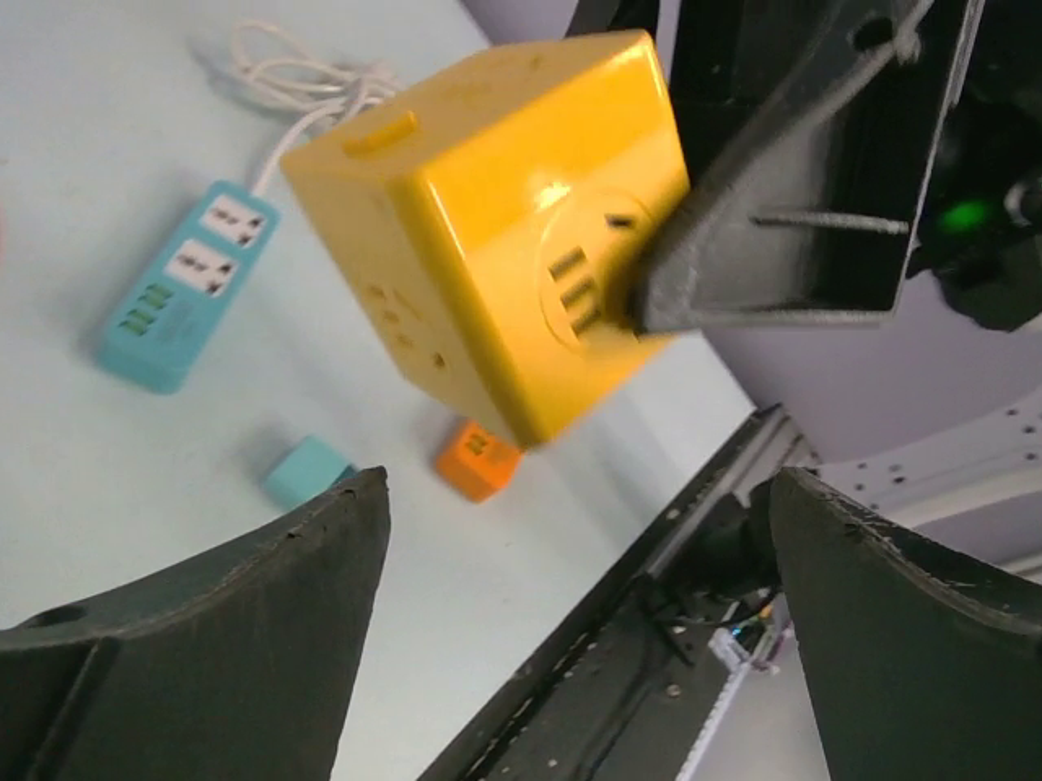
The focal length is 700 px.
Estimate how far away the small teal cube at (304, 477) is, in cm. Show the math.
Physical size: about 4.5 cm
Endpoints: (277, 502), (334, 451)
Size in pixels = sqrt((334 - 277)^2 + (502 - 451)^2) = 76 px
Depth = focal length * physical size / size in pixels = 700 * 4.5 / 76 = 41.4 cm
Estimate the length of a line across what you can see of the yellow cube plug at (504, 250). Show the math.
Physical size: about 6.7 cm
Endpoints: (374, 319), (680, 158)
Size in pixels = sqrt((680 - 374)^2 + (319 - 158)^2) = 346 px
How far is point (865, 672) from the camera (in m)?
0.097
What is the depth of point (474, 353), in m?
0.119
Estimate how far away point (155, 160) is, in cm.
49.4
